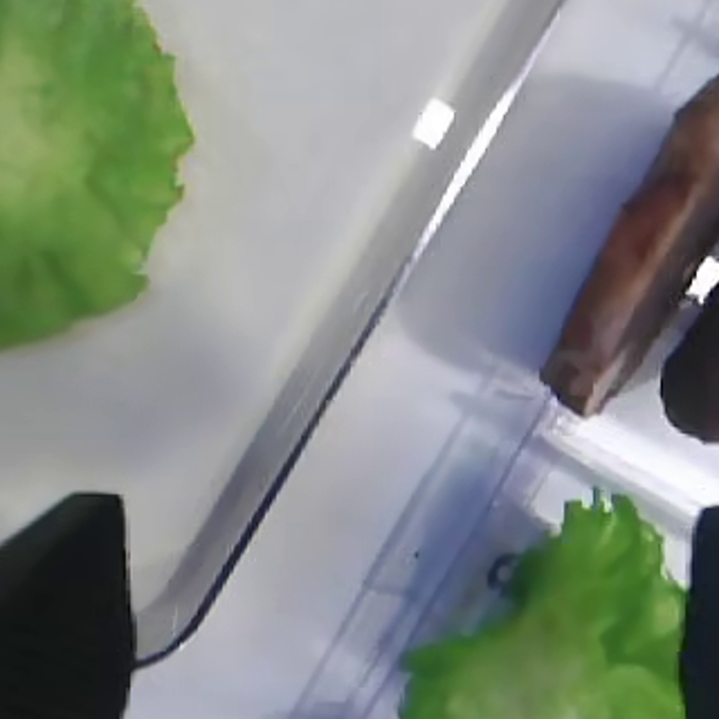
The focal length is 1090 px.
fingertips → the cream-lined rectangular metal tray at 376,255 = 7.8 inches
